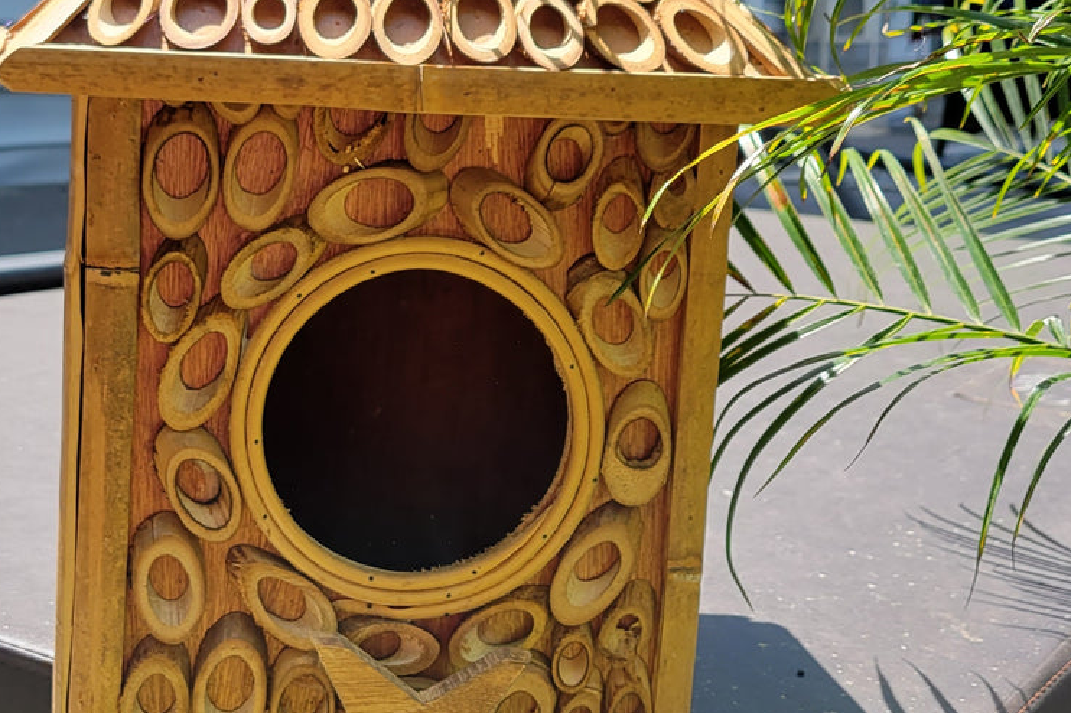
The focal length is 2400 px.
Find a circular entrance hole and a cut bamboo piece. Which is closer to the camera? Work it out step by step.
Circular entrance hole: at (413, 422), depth ~ 81.8 cm
Cut bamboo piece: at (413, 709), depth ~ 68.9 cm
Compare the depths: 68.9 < 81.8
Closer to the camera: cut bamboo piece
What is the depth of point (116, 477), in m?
0.678
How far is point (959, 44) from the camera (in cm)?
68.4
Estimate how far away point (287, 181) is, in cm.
67.0
